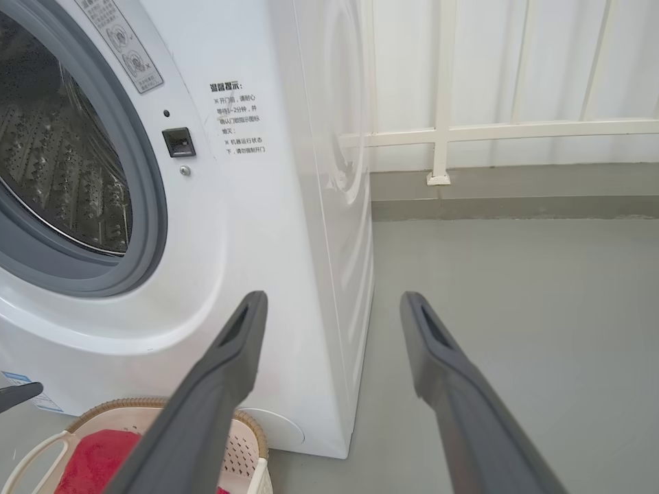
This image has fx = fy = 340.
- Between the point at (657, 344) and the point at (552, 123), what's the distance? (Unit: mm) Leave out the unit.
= 708
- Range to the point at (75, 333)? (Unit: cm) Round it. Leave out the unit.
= 44
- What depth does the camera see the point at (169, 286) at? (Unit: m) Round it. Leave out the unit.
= 0.36
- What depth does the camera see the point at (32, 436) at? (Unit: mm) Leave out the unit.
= 572
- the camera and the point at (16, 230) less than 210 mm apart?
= No.
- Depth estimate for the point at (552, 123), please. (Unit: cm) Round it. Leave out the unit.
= 104
